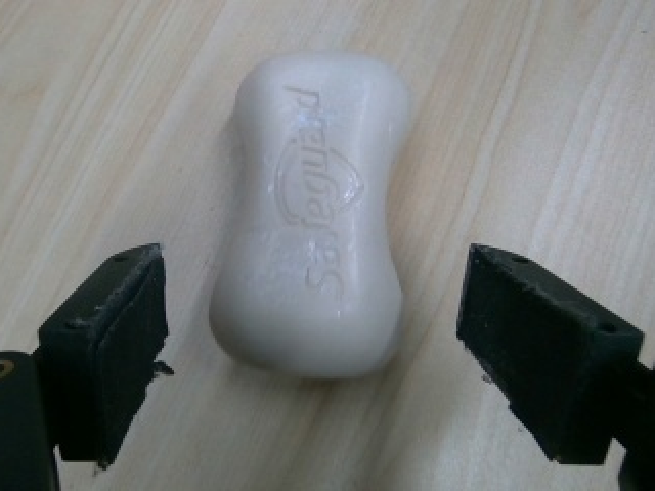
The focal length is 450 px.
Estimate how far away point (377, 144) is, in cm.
11.7
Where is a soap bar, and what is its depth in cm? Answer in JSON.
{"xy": [306, 299], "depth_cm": 10.6}
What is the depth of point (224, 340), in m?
0.115
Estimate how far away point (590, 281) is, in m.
0.130
